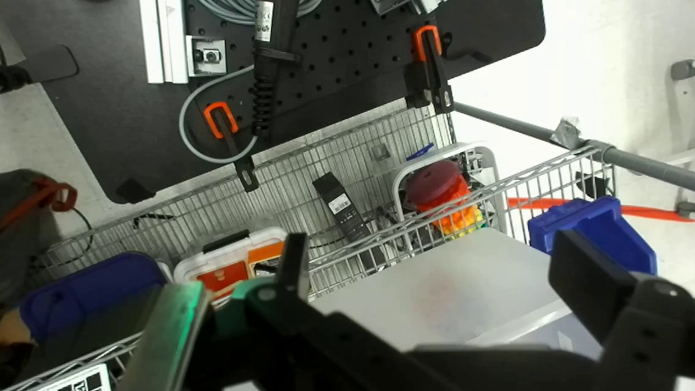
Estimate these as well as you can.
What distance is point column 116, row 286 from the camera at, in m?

~1.039 m.

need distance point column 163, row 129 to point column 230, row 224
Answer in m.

~0.697 m.

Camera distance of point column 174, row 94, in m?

~0.662 m.

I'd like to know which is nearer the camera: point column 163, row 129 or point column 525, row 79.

Point column 163, row 129.

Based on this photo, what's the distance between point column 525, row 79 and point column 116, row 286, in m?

~1.373 m.

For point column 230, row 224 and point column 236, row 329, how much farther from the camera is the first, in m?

~1.230 m.

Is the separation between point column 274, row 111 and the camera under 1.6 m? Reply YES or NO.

YES.

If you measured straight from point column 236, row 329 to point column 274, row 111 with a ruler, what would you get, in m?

~0.601 m.

